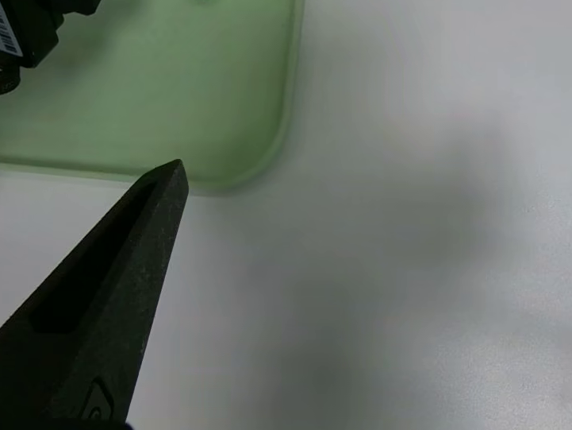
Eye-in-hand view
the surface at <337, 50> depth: 228 mm.
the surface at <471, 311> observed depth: 207 mm.
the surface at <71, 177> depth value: 261 mm.
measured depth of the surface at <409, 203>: 216 mm.
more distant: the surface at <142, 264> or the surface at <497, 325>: The surface at <497, 325>.
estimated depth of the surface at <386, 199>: 219 mm.
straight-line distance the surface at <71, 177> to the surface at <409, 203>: 164 mm.
